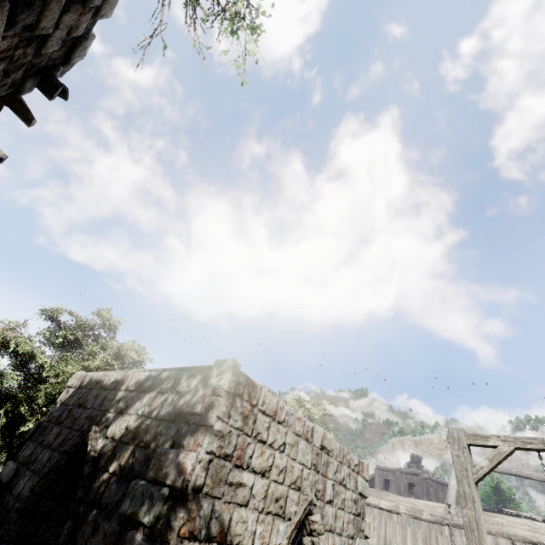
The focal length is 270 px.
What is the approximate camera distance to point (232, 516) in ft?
12.2

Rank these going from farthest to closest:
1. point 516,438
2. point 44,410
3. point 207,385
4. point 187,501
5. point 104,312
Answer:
point 104,312
point 44,410
point 516,438
point 207,385
point 187,501

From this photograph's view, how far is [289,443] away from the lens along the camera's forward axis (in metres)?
5.05

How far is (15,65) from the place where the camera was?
3.96 m

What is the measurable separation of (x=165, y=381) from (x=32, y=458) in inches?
151

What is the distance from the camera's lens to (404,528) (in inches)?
550

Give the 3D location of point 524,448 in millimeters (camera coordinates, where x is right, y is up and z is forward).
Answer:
(4604, -3206, 4969)

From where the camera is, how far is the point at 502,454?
509 cm

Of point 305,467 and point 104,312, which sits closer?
point 305,467

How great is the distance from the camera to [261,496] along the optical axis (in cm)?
421

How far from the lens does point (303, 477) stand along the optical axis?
515 cm

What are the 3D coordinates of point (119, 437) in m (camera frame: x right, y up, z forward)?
(-2.62, -2.83, 4.68)

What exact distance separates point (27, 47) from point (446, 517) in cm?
2155

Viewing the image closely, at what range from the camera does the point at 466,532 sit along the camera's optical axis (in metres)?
4.76

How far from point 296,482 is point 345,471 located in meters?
2.20

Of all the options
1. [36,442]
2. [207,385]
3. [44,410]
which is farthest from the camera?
[44,410]

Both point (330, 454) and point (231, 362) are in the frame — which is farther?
point (330, 454)

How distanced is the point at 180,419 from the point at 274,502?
2.08 metres

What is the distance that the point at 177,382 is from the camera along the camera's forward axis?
4.77m

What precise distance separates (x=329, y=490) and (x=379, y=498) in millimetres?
13399

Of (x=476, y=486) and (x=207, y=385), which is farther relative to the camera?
(x=476, y=486)

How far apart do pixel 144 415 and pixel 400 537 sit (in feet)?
54.8

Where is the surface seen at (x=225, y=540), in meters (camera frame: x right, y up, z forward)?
(-0.61, -3.48, 3.54)
